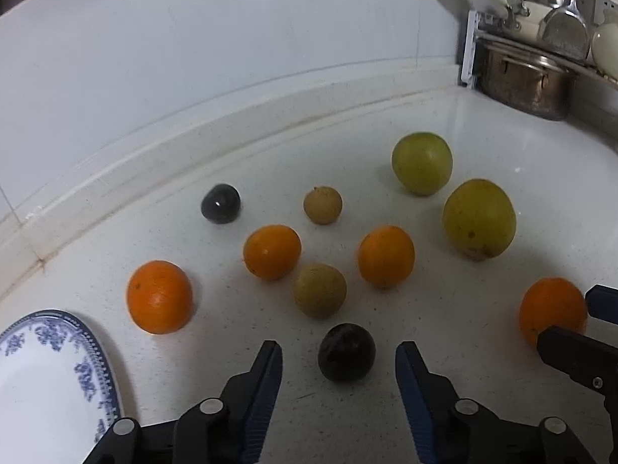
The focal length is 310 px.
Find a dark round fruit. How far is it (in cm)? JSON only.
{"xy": [346, 358], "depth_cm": 12.7}
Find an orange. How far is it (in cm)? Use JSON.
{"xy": [159, 288], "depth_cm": 13.9}
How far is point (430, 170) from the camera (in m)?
0.210
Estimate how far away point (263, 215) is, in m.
0.224
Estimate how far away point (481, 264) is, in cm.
18.6
